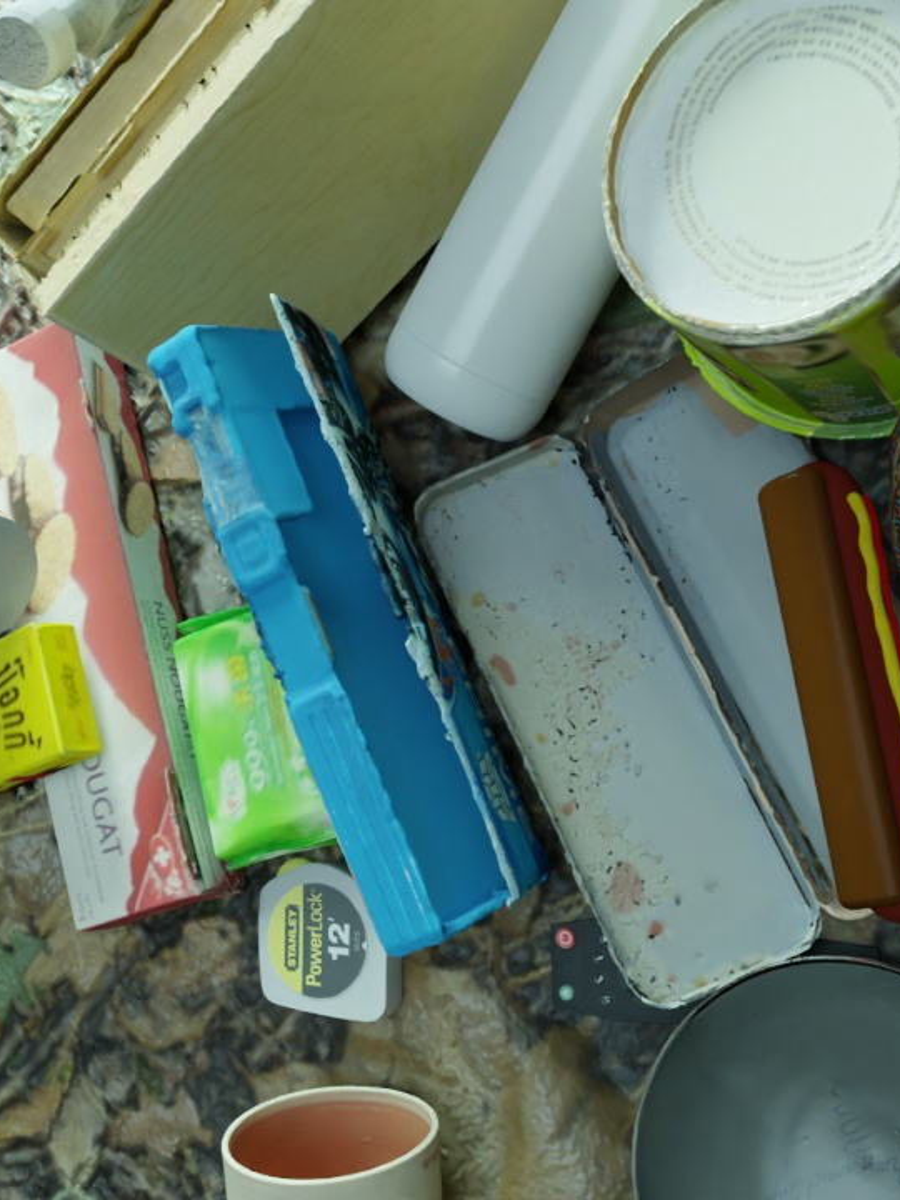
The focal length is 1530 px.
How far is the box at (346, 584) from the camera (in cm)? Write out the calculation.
Edge pixels: (230, 325), (472, 926)
True size across the line of sight ≈ 24.7 cm
Size in the image = √((472 − 230)² + (926 − 325)²) = 648 px
Distance = focal length × true size ÷ size in the image = 1530 × 24.7 ÷ 648 = 58.3 cm
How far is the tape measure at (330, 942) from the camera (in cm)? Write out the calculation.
Edge pixels: (330, 864), (330, 1017)
True size across the line of sight ≈ 6.5 cm
Size in the image = 1017 − 864 = 153 px
Distance = focal length × true size ÷ size in the image = 1530 × 6.5 ÷ 153 = 65.0 cm
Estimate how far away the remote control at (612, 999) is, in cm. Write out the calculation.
Edge pixels: (553, 931), (880, 958)
True size across the line of sight ≈ 12.3 cm
Size in the image = √((880 − 553)² + (958 − 931)²) = 328 px
Distance = focal length × true size ÷ size in the image = 1530 × 12.3 ÷ 328 = 57.4 cm
